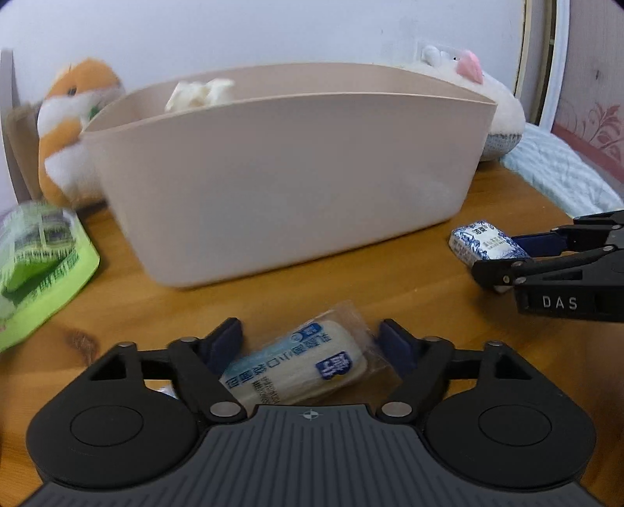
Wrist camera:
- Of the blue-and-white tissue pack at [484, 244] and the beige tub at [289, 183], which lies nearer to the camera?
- I'd say the beige tub.
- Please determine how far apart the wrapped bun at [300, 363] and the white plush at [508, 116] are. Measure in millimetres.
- 357 mm
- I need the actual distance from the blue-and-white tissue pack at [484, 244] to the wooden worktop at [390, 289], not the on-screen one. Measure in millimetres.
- 83 mm
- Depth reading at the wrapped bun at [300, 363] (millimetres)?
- It's roughly 116 mm from the lens.
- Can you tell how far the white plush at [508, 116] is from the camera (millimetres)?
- The depth is 265 mm.
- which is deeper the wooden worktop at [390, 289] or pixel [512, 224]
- Pixel [512, 224] sits farther back.
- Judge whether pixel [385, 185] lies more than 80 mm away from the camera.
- yes
